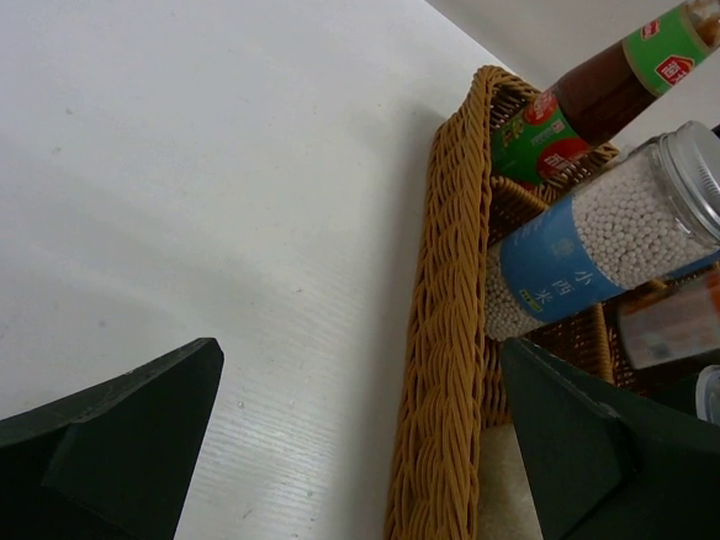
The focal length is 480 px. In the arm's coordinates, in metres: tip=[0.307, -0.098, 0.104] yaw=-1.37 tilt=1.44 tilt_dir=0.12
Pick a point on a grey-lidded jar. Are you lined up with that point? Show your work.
Grey-lidded jar: at (681, 201)
Where the gripper would land if it went straight down: (253, 420)
Gap right in the picture ≈ 0.121 m
Gap up in the picture ≈ 0.075 m
Picture right, in the arm's axes = (cos(yaw), sin(yaw)) = (cos(-1.37), sin(-1.37)) = (0.199, -0.980)
Picture up, in the arm's axes = (-sin(yaw), cos(yaw)) = (0.980, 0.199)
Move = gap right · picture right + gap up · picture up = 0.121 · (0.199, -0.980) + 0.075 · (0.980, 0.199) = (0.098, -0.104) m
Target = tip + move = (0.307, -0.098) + (0.098, -0.104) = (0.405, -0.202) m
Distance to move = √(0.098² + (-0.104)²) = 0.143 m
Lined up (within 0.02 m)? 0.143 ≥ 0.02, so no
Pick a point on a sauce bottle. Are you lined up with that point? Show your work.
Sauce bottle: at (607, 91)
Where the gripper would land if it went straight down: (253, 420)
Gap right in the picture ≈ 0.147 m
Gap up in the picture ≈ 0.190 m
Picture right, in the arm's axes = (cos(yaw), sin(yaw)) = (cos(-1.37), sin(-1.37)) = (0.199, -0.980)
Picture up, in the arm's axes = (-sin(yaw), cos(yaw)) = (0.980, 0.199)
Move = gap right · picture right + gap up · picture up = 0.147 · (0.199, -0.980) + 0.190 · (0.980, 0.199) = (0.215, -0.106) m
Target = tip + move = (0.307, -0.098) + (0.215, -0.106) = (0.522, -0.204) m
Distance to move = √(0.215² + (-0.106)²) = 0.240 m
Lined up (within 0.02 m)? 0.240 ≥ 0.02, so no
